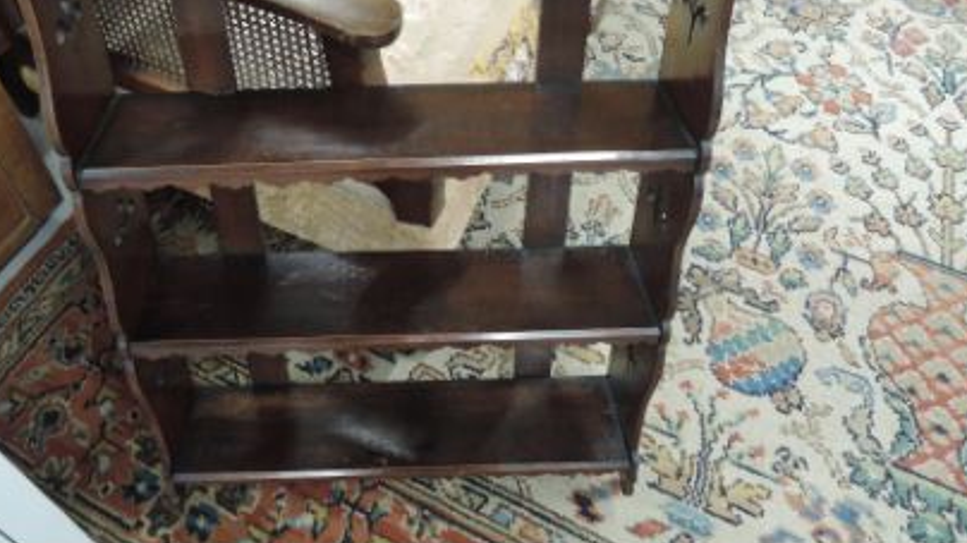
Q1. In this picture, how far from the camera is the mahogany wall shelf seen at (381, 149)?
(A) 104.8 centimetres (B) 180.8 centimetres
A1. A

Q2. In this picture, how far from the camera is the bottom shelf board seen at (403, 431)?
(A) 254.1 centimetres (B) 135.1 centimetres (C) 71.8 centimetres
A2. B

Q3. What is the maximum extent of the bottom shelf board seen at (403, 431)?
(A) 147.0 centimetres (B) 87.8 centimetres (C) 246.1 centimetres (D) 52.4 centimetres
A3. D

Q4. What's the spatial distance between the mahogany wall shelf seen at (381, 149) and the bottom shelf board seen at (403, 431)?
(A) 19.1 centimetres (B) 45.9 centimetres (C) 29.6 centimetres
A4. B

